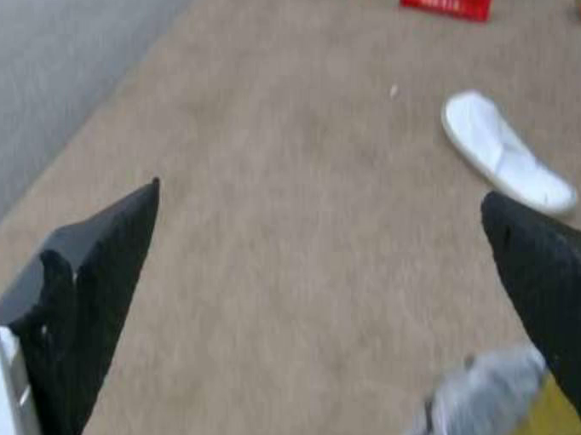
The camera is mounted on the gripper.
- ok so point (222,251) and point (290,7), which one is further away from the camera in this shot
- Point (290,7)
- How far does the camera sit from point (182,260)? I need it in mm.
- 626 mm
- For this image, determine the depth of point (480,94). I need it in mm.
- 795 mm
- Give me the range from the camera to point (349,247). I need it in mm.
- 600 mm
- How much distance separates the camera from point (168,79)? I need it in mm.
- 998 mm
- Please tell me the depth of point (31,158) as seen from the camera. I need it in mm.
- 864 mm
